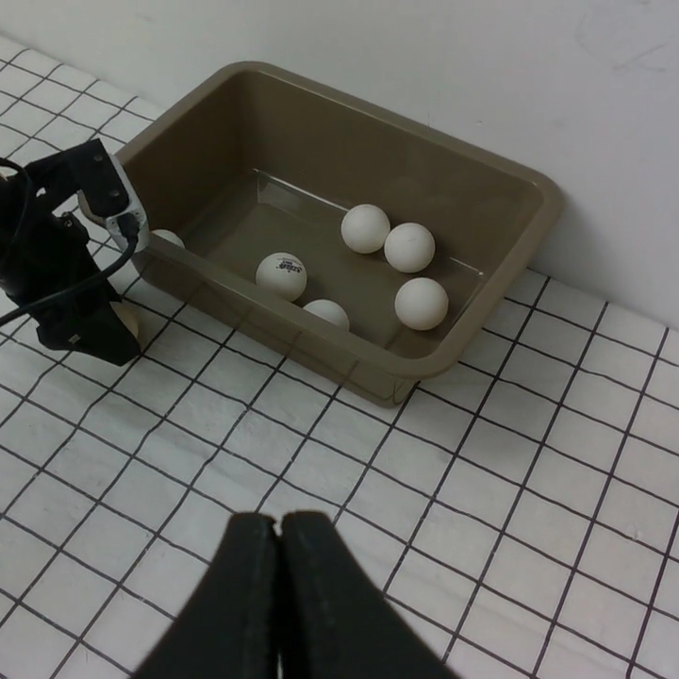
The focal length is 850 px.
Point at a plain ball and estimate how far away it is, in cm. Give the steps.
Pixel: (422, 300)
Edge pixels: (395, 304), (448, 304)
Apparent size = 448 - 395 = 53 px
Real size: about 3.9 cm
Distance = focal length * real size / apparent size = 850 * 3.9 / 53 = 62.5 cm
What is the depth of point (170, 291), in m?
0.689
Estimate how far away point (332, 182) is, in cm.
75.2
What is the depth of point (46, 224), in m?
0.539
